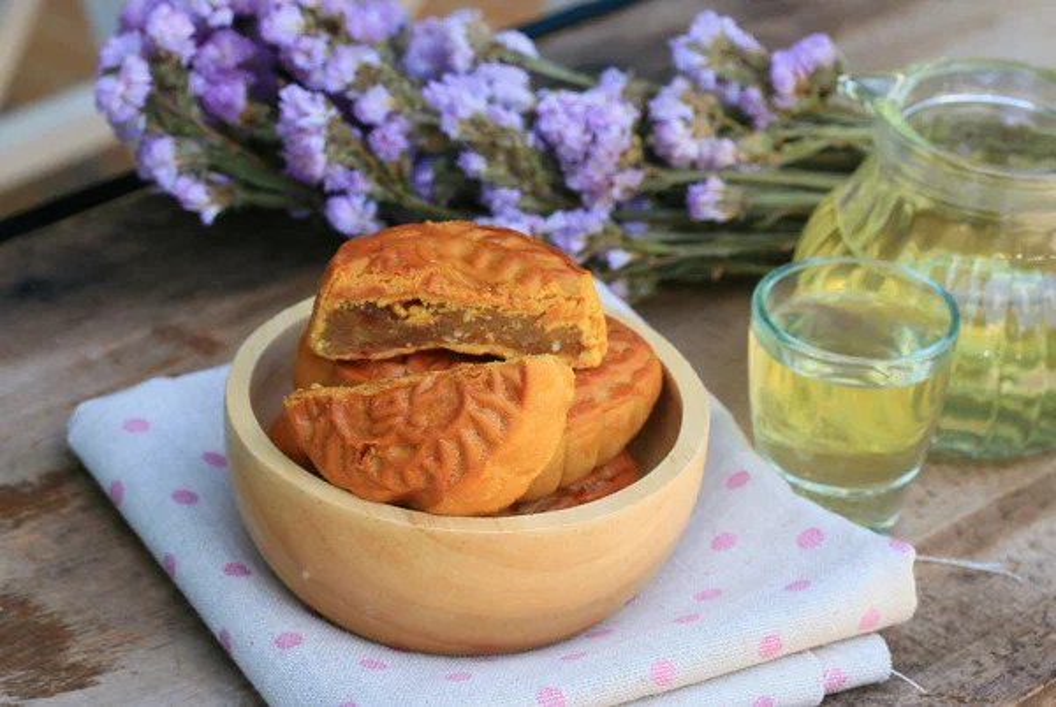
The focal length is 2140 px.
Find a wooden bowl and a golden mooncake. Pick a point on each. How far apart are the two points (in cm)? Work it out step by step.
Wooden bowl: pixel (458, 554), depth ≈ 51.8 cm
Golden mooncake: pixel (456, 296), depth ≈ 53.7 cm
Offset in the image plane ≈ 6.3 cm
Depth offset = 53.7 - 51.8 = 1.9 cm
Total distance = sqrt(offset in the image plane^2 + depth offset^2) = sqrt(6.3^2 + 1.9^2) = 6.6 cm
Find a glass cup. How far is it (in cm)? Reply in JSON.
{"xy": [847, 379], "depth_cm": 59.4}
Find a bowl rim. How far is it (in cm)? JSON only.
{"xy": [453, 523], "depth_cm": 51.8}
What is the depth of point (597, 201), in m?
0.711
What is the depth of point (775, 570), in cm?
58.2
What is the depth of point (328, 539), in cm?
52.5
